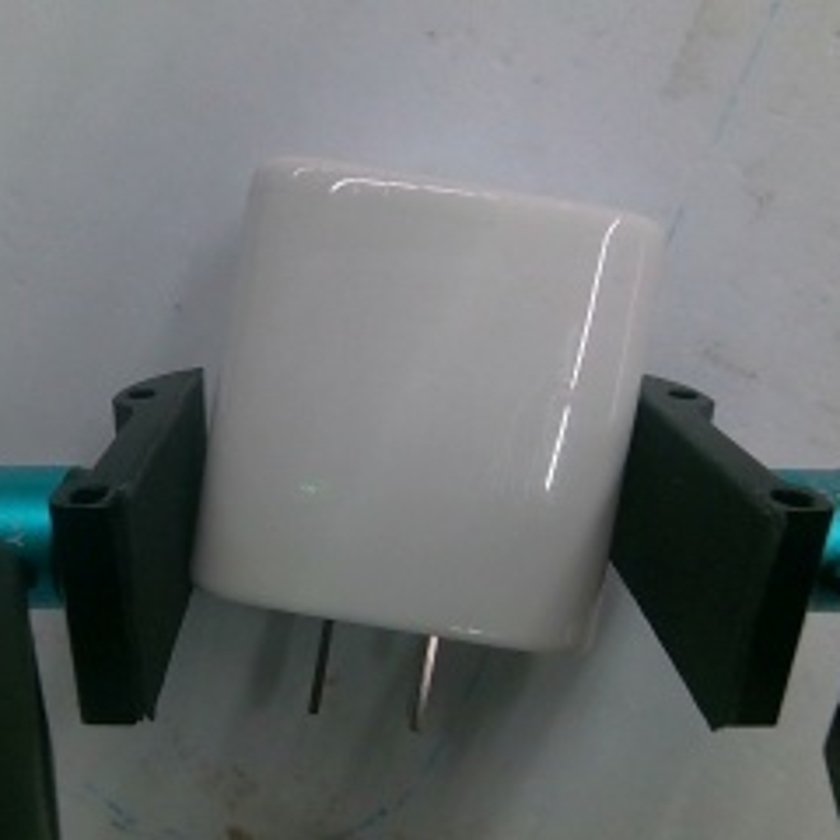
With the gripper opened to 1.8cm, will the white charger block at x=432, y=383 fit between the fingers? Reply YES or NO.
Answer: NO.
